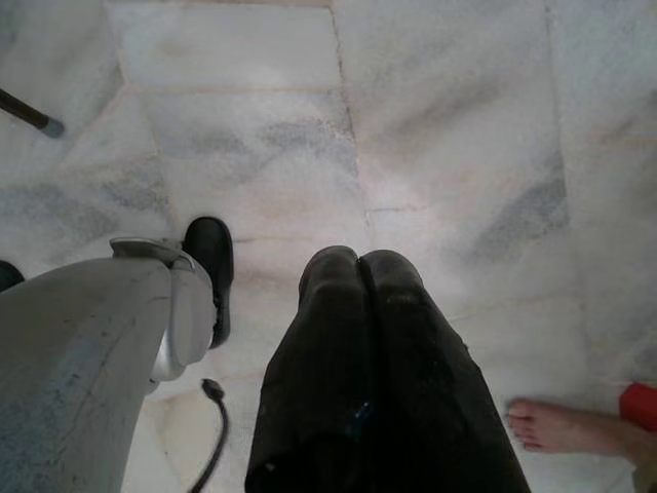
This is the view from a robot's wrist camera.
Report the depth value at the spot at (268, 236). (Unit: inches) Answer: 24.5 in.
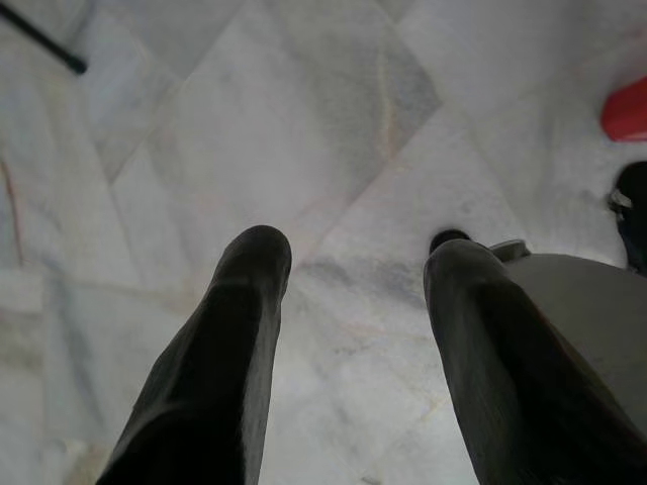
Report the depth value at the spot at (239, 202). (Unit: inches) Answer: 26.0 in.
